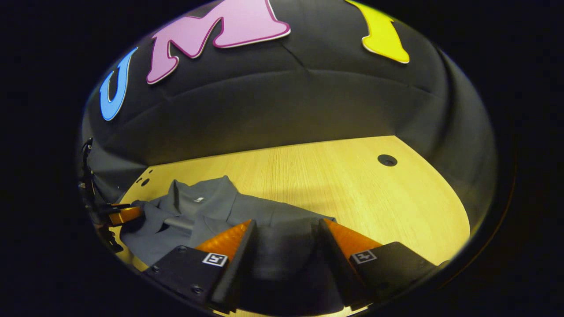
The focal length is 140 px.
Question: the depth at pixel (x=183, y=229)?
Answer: 189 mm

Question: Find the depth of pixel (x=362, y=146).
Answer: 345 mm

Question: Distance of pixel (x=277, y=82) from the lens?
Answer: 251 mm

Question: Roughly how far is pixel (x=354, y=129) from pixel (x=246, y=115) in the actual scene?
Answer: 298 mm

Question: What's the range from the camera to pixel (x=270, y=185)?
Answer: 286 mm

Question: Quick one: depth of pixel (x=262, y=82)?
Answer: 251 mm

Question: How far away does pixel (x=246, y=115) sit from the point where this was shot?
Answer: 314 mm

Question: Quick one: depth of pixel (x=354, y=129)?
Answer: 359 mm

